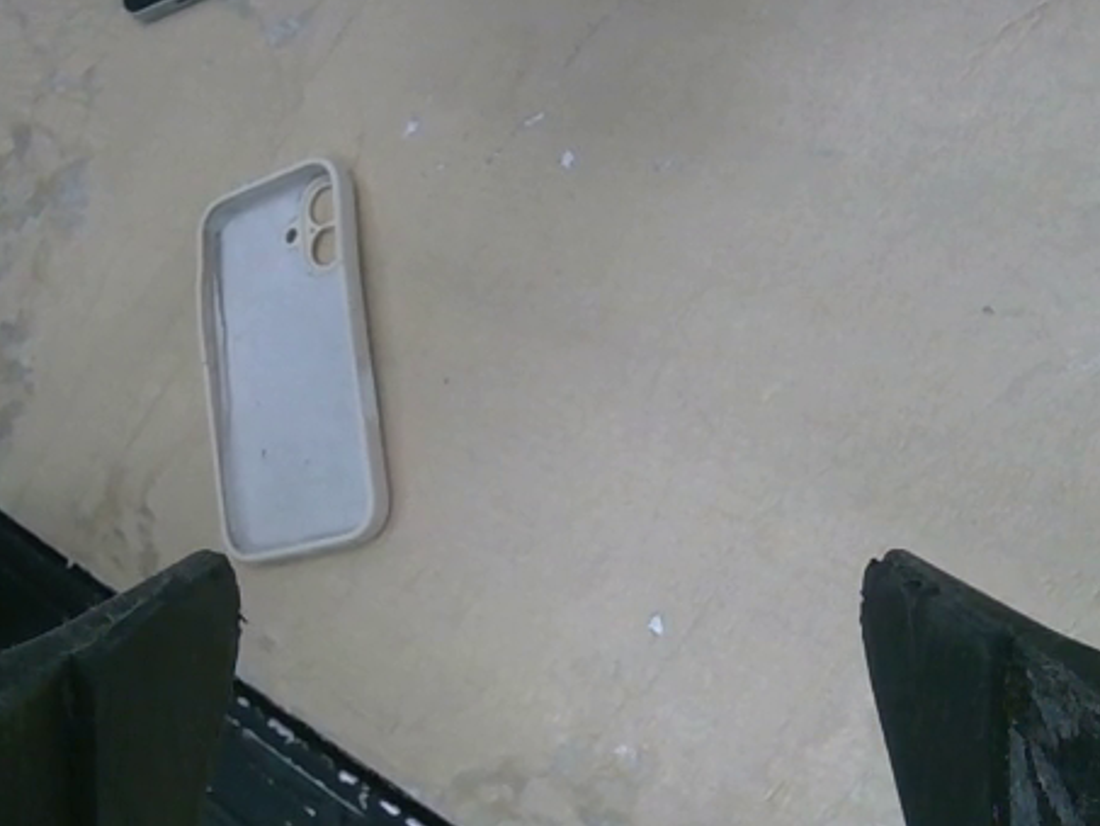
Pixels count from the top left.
### If something struck the white case seen at (x=280, y=278) on its left as seen in the photo, would the white case seen at (x=280, y=278) move toward the edge or the middle of the frame?
the middle

### Because of the white case seen at (x=280, y=278), which side of the frame is the risky lane, left or right?
left

